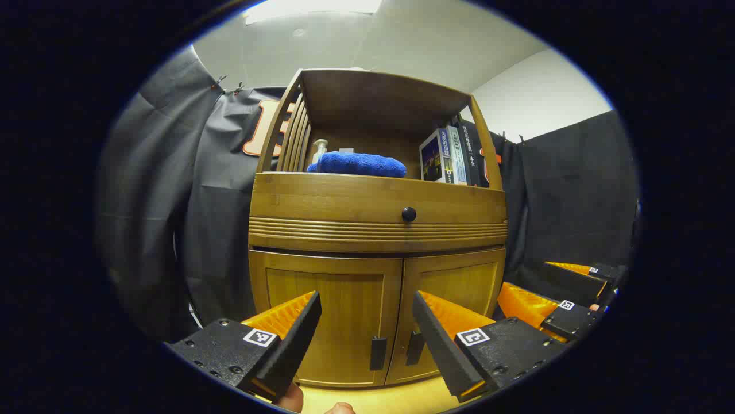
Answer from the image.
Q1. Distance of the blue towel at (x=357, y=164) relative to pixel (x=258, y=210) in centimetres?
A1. around 19.6 cm

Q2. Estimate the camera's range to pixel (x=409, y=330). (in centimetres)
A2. around 28.4 cm

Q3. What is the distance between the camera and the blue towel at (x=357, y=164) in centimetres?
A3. around 32.5 cm

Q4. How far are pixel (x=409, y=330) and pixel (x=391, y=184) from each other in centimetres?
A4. around 32.4 cm

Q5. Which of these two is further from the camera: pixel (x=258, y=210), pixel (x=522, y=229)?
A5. pixel (x=522, y=229)

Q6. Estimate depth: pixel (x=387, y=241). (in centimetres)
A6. around 28.5 cm

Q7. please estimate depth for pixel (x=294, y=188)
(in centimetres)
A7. around 27.7 cm

